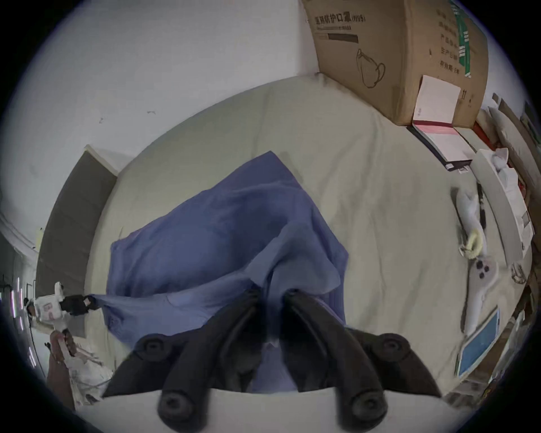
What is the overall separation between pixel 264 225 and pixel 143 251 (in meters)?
0.321

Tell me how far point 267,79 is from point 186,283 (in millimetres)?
897

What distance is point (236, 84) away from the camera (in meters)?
0.612

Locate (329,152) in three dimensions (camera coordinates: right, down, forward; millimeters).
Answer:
(117, -127, 290)

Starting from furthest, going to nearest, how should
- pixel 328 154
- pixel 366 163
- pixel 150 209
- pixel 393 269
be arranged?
1. pixel 150 209
2. pixel 328 154
3. pixel 366 163
4. pixel 393 269

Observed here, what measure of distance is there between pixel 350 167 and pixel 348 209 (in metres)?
0.090

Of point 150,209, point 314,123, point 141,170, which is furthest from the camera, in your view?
point 141,170

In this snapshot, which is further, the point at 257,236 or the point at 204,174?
the point at 204,174

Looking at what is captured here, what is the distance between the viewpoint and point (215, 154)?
400 mm

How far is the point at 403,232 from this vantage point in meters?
0.185

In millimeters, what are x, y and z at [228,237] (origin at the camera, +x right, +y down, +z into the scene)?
(-67, 33, 249)

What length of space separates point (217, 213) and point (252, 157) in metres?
0.153

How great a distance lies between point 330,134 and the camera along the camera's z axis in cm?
31.4

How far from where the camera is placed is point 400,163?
0.769ft

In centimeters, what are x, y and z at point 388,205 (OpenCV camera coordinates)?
(18.9, -1.9, 21.0)

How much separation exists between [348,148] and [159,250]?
0.459 meters

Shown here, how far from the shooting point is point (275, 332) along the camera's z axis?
0.084m

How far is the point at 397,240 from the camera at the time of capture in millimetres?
184

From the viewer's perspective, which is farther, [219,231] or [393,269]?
[219,231]

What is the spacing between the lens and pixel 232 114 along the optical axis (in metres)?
0.505

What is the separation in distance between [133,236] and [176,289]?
0.244 metres

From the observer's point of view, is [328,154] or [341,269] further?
[328,154]

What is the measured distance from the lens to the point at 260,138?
1.220 ft
